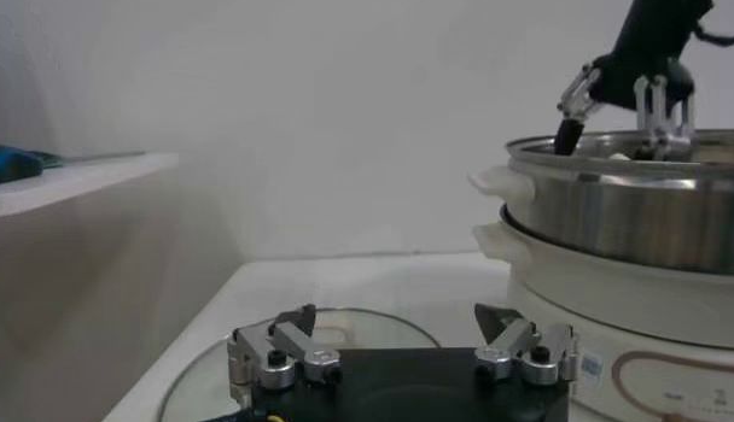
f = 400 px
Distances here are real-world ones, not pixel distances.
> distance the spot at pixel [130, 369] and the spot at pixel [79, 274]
approx 221mm
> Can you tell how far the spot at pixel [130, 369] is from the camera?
Maybe 812mm.
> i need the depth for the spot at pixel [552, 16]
I'd estimate 618mm.
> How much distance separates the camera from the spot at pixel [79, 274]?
Close to 760mm.
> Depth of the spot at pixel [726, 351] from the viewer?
Roughly 260mm from the viewpoint.
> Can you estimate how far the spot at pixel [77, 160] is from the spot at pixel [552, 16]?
Looks like 746mm.
